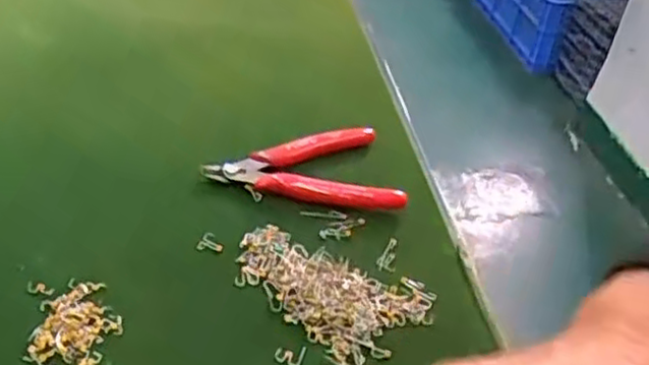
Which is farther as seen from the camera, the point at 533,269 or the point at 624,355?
the point at 533,269

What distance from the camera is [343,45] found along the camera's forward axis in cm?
60.9

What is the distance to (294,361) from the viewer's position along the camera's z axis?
0.35 meters

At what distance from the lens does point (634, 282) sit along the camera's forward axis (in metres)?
0.29

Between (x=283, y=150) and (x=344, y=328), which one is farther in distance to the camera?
(x=283, y=150)

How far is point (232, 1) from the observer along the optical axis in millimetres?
626

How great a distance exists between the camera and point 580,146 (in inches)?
72.09

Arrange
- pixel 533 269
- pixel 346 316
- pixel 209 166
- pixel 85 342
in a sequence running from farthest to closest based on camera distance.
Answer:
1. pixel 533 269
2. pixel 209 166
3. pixel 346 316
4. pixel 85 342

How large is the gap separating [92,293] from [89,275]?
0.58 inches

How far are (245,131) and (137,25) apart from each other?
0.16m

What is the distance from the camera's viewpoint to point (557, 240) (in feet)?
5.20

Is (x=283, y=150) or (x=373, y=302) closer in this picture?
(x=373, y=302)

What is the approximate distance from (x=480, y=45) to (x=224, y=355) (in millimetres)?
2083

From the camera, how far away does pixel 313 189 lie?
45.0 centimetres

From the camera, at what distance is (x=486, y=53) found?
2278 millimetres

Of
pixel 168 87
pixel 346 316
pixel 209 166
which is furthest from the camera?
pixel 168 87

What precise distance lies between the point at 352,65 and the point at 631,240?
1.18 m

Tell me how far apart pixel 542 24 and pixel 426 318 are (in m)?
1.89

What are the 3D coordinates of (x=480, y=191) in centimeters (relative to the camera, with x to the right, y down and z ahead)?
(36.1, 2.1, 170.5)

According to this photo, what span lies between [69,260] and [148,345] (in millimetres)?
68

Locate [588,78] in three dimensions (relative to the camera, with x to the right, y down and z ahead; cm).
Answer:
(70.5, -27.7, 196.6)

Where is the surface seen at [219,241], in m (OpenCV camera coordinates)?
(-0.059, 0.033, 0.409)

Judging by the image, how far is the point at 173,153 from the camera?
0.46 meters
